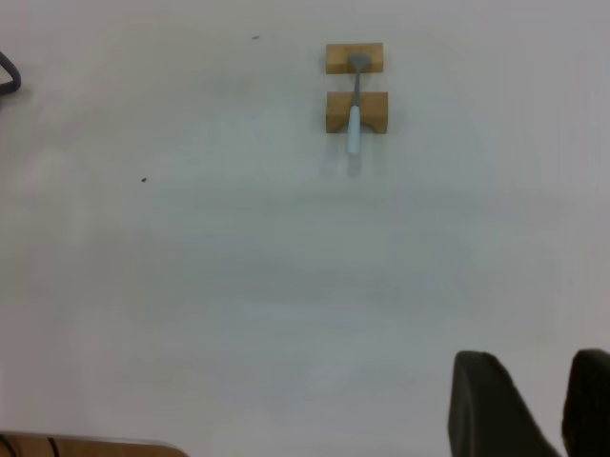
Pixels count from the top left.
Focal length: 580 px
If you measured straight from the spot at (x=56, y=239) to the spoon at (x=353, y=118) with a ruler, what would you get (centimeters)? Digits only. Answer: 29.6
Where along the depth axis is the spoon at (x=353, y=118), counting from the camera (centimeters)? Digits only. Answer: 53.5
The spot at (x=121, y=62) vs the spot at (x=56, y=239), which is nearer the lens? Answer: spot at (x=56, y=239)
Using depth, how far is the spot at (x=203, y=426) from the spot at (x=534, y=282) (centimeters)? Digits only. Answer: 29.9
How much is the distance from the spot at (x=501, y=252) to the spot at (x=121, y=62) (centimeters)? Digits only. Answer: 44.9
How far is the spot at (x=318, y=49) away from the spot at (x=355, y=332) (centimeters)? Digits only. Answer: 33.1
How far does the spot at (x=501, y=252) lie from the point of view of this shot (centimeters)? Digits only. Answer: 51.3
